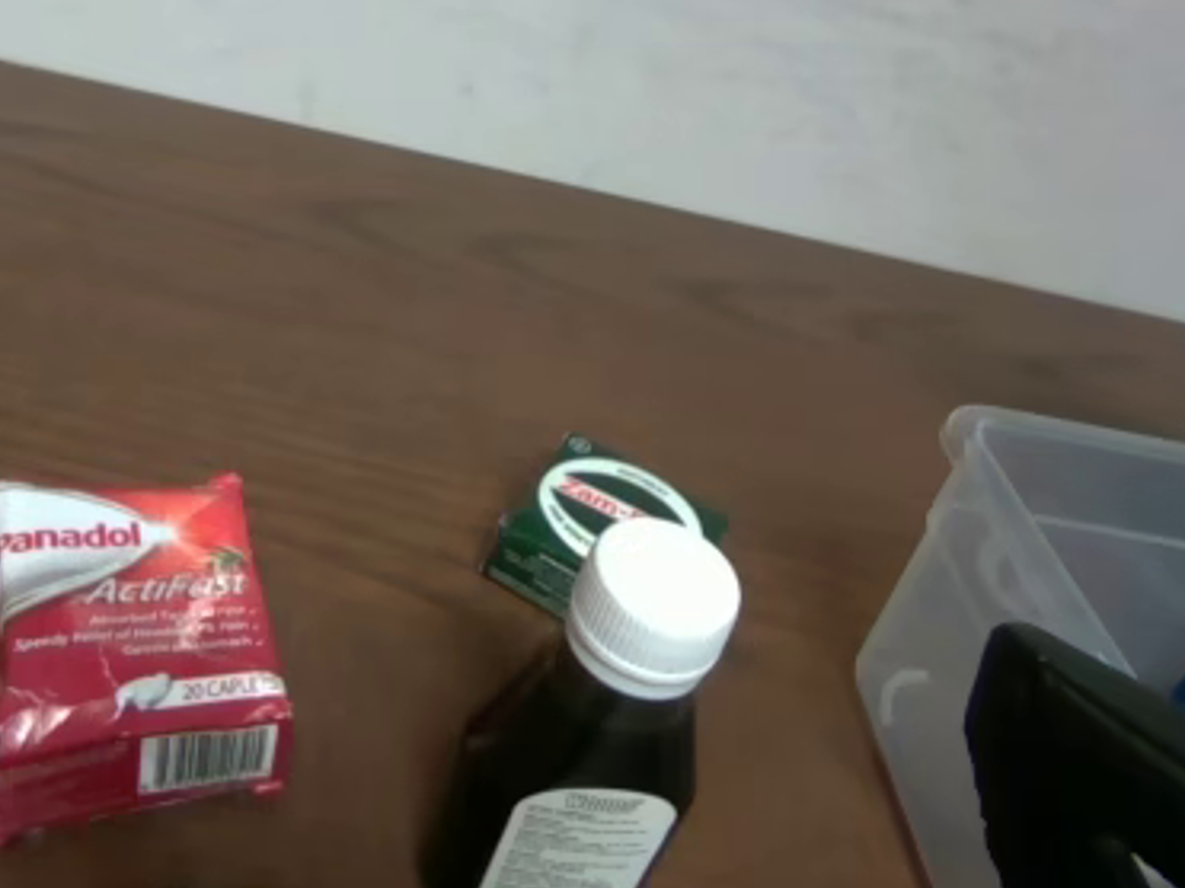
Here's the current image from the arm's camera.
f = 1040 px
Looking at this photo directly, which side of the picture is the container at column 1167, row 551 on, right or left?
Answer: Right
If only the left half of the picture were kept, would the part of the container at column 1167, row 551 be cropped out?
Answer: Yes
